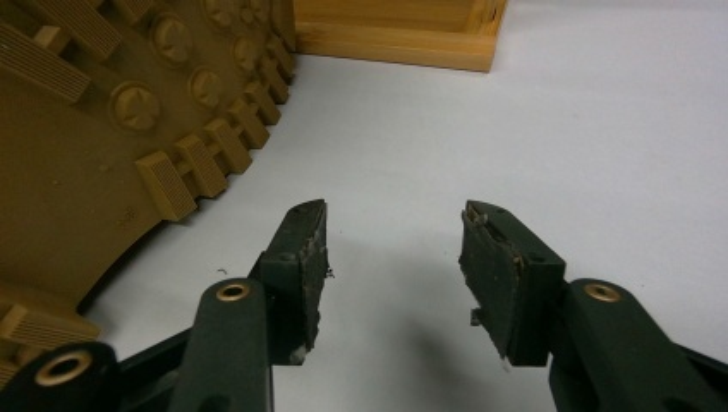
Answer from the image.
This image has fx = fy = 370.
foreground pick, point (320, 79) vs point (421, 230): Point (421, 230).
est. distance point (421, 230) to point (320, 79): 11.9 cm.
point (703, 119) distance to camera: 16.8 cm.
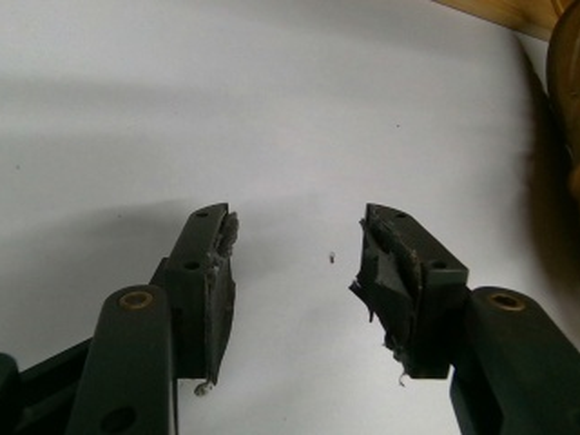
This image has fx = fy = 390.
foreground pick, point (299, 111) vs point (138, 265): Point (138, 265).
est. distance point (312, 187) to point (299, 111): 3.5 cm.
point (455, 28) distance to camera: 28.1 cm.
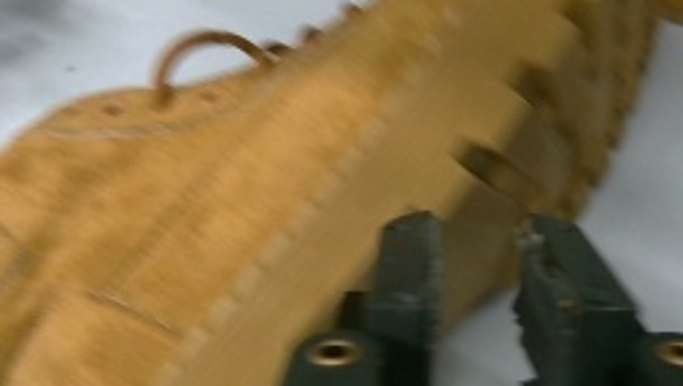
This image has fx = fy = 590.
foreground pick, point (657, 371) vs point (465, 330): Point (657, 371).
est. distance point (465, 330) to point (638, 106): 11.3 cm.
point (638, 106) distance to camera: 22.2 cm.
